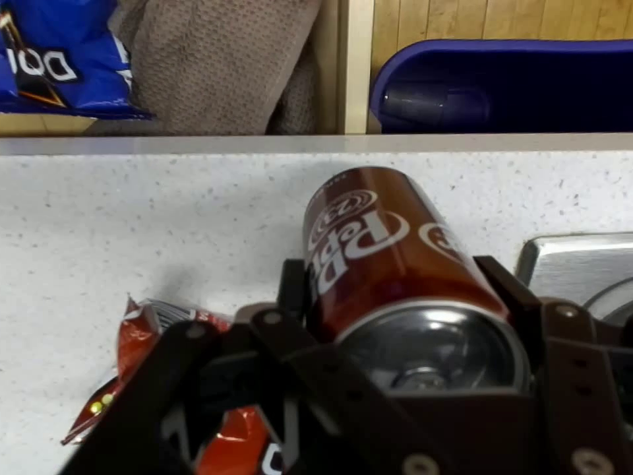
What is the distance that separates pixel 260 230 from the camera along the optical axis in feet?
0.827

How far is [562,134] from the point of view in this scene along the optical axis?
27.1 cm

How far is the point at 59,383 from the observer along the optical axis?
292 mm

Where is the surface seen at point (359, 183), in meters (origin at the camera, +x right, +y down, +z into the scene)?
(0.016, -0.021, 0.185)

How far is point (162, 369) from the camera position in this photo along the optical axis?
10.2 centimetres

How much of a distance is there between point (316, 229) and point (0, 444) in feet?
0.936

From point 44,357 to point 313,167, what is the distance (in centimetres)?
19.7

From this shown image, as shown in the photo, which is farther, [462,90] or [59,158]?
[462,90]

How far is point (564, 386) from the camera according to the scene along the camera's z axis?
92mm

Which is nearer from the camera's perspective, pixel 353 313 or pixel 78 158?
pixel 353 313

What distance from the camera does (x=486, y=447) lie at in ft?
0.282

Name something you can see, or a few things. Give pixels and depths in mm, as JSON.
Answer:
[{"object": "purple bin", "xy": [533, 46], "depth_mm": 613}, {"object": "can", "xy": [381, 247], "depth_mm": 143}]

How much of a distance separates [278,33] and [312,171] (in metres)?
0.111

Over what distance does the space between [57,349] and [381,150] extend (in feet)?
0.717

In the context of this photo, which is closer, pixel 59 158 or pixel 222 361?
pixel 222 361

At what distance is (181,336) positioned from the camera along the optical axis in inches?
4.45

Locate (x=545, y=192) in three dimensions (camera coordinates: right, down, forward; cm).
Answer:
(11.7, -2.3, 25.2)

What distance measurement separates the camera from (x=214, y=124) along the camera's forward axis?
1.062 ft
